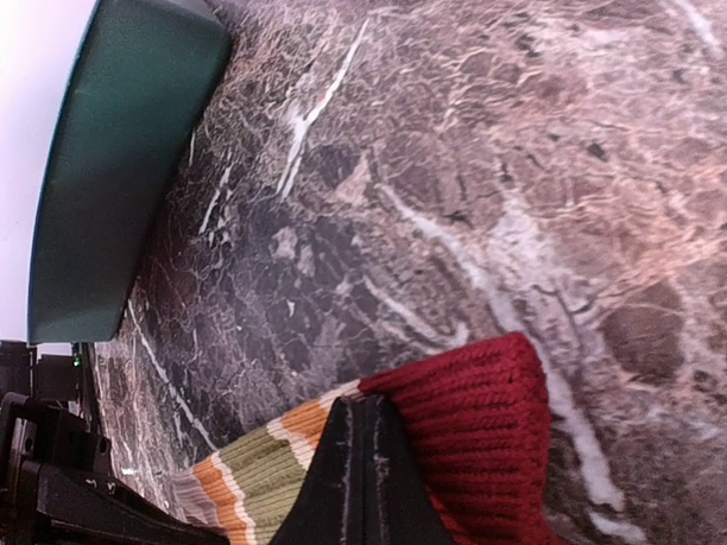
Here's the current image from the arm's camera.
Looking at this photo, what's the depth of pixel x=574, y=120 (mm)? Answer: 71
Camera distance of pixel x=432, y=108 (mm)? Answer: 98
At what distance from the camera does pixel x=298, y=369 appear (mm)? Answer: 124
